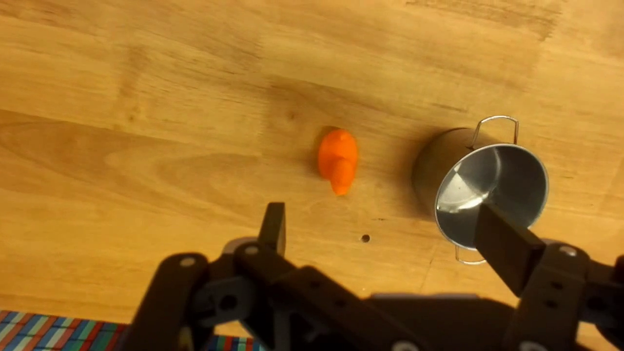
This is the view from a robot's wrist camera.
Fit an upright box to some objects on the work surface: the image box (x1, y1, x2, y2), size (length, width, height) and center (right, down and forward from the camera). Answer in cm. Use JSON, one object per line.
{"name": "orange rubber duck", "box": [318, 129, 358, 195], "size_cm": [5.3, 3.4, 2.7], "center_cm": [2.3, -1.5, 32.7]}

